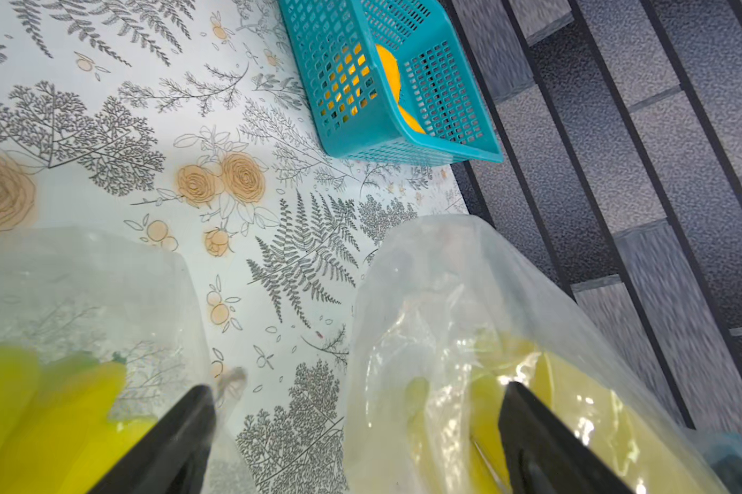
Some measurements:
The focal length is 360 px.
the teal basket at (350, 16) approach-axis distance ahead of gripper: 26.8cm
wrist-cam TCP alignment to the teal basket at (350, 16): left 0.1cm, up 7.7cm
